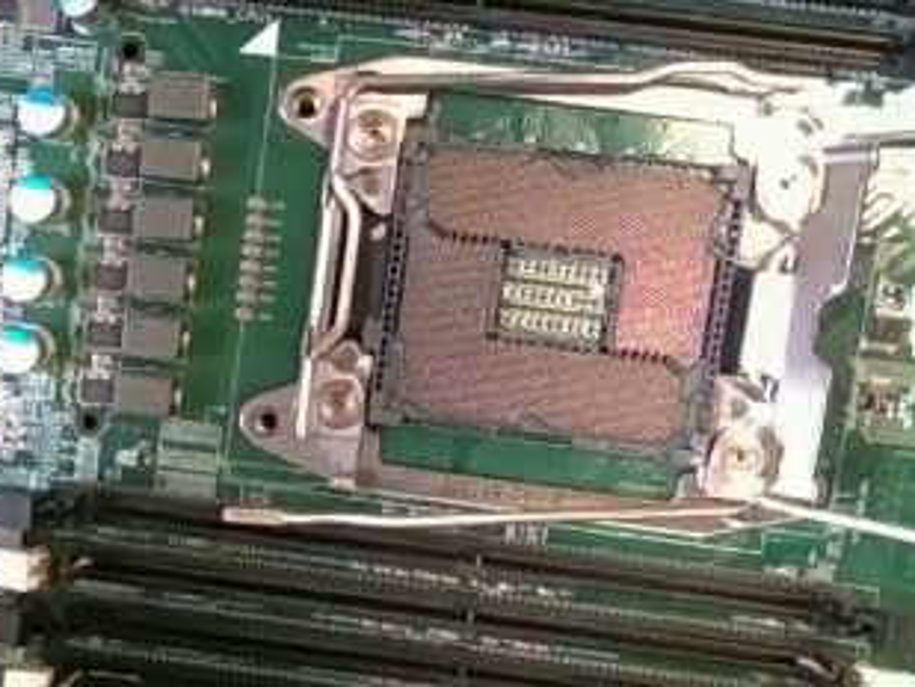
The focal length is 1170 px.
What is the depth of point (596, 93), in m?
0.198
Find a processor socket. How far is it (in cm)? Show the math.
Position in the image: (558, 294)
Opposite edges: (317, 250), (814, 309)
Size in the image = sqrt((814 - 317)^2 + (309 - 250)^2) = 500 px
True size: about 8.4 cm
Distance = focal length * true size / size in the image = 1170 * 8.4 / 500 = 19.7 cm
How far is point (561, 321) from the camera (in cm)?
20.3
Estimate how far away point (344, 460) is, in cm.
20.8
